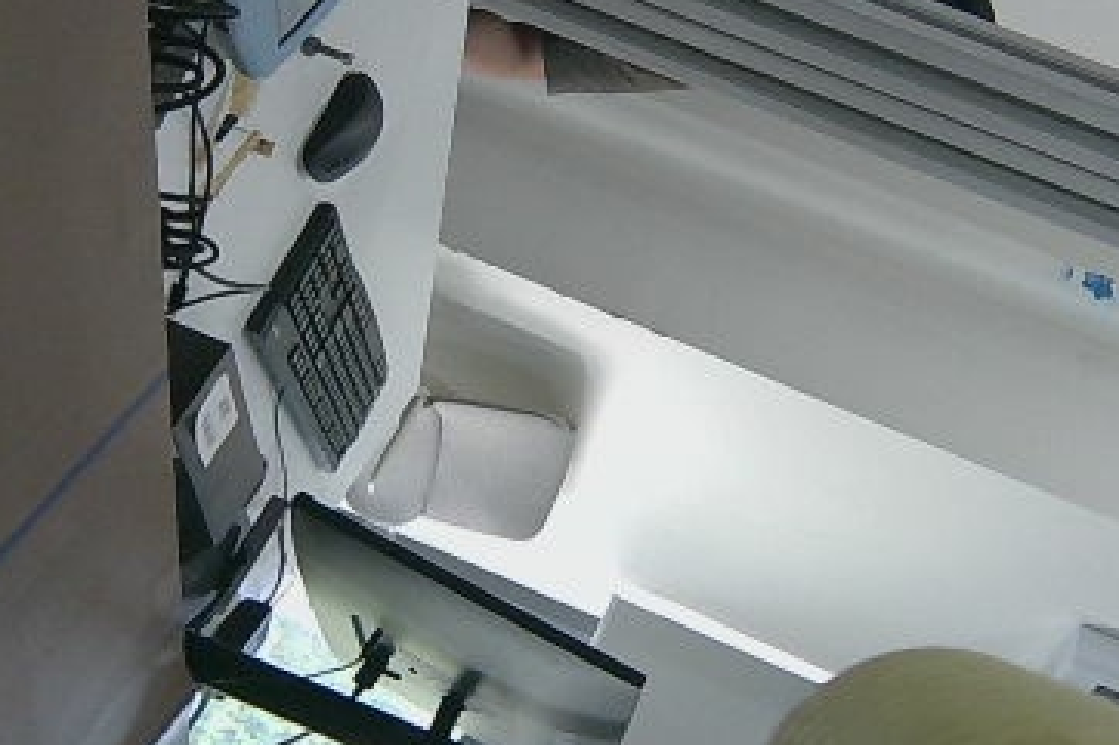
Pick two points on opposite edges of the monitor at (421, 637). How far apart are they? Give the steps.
Physical span ~ 31.4 cm
Opposite edges: (302, 574), (621, 744)
Span in pixels = sqrt((621 - 302)**2 + (744 - 574)**2) = 361 px
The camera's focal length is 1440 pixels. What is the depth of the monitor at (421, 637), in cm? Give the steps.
Distance = focal length * physical span / span in pixels = 1440 * 31.4 / 361 = 125.3 cm
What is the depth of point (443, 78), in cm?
151.7
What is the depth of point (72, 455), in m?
0.817
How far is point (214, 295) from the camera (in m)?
1.172
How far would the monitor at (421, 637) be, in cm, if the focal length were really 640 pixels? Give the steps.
Distance = focal length * physical span / span in pixels = 640 * 31.4 / 361 = 55.7 cm
